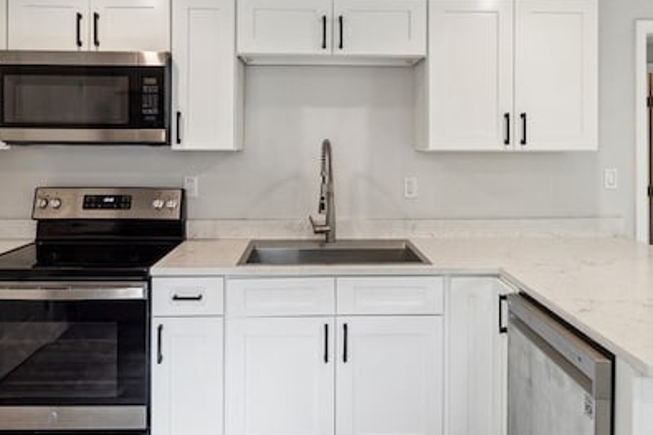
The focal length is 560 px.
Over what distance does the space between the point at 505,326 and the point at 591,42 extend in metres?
1.42

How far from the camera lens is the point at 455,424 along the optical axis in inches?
92.7

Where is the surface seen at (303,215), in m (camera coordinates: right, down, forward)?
(-0.12, -0.01, 2.98)

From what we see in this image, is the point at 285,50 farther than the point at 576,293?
Yes

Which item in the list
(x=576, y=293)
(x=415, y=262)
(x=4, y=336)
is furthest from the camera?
(x=415, y=262)

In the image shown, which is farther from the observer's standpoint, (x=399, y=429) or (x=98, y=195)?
(x=98, y=195)

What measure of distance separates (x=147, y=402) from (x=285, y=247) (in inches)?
37.8

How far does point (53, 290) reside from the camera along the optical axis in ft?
7.10

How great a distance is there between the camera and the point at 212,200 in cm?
295

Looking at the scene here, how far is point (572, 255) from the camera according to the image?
2.49m

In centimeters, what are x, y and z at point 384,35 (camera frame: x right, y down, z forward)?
(27, -85, 260)

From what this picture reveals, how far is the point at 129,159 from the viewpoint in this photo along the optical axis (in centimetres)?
290

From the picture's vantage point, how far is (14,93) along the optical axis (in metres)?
2.47

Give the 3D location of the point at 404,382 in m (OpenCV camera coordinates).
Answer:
(0.31, 0.67, 2.34)

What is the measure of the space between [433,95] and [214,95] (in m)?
1.04

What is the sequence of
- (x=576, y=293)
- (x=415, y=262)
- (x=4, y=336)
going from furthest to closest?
(x=415, y=262), (x=4, y=336), (x=576, y=293)

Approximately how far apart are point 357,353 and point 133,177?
1.48 meters

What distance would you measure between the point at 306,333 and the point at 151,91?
126 centimetres

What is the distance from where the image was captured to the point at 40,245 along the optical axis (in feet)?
8.86

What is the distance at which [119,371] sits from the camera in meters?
2.23

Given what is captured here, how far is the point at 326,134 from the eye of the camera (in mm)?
2952

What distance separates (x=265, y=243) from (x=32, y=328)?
1.11 meters
